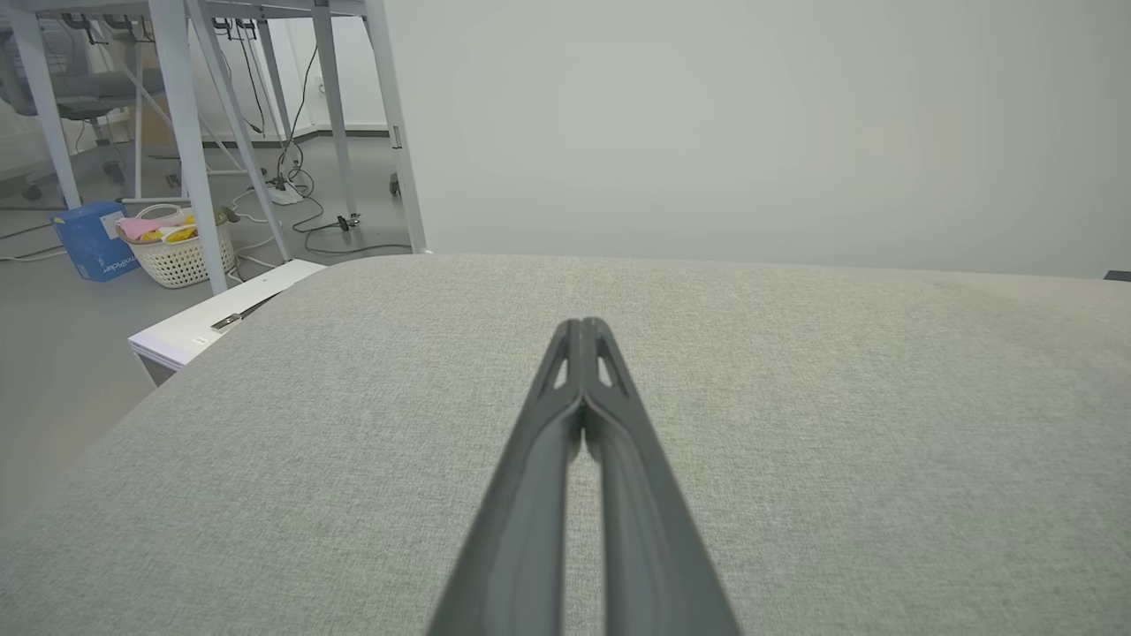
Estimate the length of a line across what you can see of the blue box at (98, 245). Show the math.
True size ~ 23.1 cm
Edges: (85, 205), (109, 280)
Apparent size = sqrt((109 - 85)**2 + (280 - 205)**2) = 79 px
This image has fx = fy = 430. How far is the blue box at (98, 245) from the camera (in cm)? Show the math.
Distance = focal length * true size / apparent size = 430 * 23.1 / 79 = 125.7 cm
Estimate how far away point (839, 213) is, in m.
0.64
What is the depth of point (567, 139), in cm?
64.0
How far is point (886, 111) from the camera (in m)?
0.56
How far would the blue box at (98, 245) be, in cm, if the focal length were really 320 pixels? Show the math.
Distance = focal length * true size / apparent size = 320 * 23.1 / 79 = 93.6 cm
